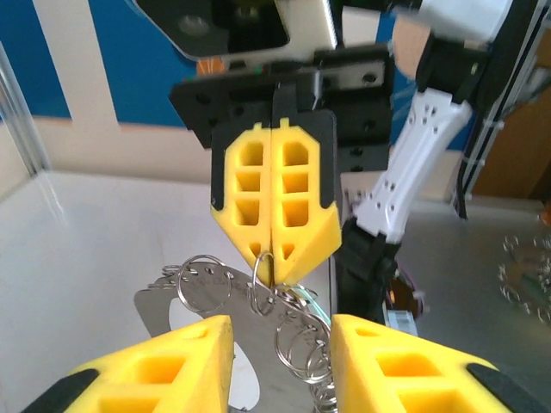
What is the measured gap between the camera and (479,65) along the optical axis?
368 mm

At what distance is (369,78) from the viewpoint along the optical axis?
5.82 inches

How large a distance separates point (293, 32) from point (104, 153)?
813 millimetres

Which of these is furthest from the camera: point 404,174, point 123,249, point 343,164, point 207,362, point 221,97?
point 123,249

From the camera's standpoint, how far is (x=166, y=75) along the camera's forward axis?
2.274ft

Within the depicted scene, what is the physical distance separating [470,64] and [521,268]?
434 mm

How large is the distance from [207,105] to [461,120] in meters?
0.361

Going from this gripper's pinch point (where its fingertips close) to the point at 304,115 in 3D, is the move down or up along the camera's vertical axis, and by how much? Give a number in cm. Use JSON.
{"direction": "up", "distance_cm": 7.1}

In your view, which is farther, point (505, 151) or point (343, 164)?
point (505, 151)

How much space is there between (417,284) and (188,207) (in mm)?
476

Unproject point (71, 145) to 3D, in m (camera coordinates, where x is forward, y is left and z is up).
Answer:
(0.817, 0.497, 0.147)

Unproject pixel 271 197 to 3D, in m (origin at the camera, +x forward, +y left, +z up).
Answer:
(0.132, 0.002, 0.003)

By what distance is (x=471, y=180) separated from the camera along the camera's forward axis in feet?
2.387

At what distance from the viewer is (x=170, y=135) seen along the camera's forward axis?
2.530ft

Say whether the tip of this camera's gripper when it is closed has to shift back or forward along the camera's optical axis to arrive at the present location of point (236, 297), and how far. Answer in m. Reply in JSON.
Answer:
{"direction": "forward", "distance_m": 0.035}

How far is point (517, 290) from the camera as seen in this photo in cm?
57.4

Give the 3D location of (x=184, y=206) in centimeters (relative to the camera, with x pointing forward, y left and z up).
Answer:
(73.5, 19.8, 0.0)

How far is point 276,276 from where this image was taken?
127 mm

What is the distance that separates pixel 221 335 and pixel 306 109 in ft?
0.303

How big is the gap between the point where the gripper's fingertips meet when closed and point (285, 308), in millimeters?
32

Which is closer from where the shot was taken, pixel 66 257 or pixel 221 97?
pixel 221 97

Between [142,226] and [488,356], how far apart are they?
24.80 inches

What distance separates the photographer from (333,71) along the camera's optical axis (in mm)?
145

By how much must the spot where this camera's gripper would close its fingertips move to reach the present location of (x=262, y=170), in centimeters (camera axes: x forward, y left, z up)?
(4.2, 0.7, 4.9)

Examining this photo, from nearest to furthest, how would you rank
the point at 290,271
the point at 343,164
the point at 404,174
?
the point at 290,271 < the point at 343,164 < the point at 404,174

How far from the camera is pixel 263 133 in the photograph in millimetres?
139

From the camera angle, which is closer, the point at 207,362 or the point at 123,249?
the point at 207,362
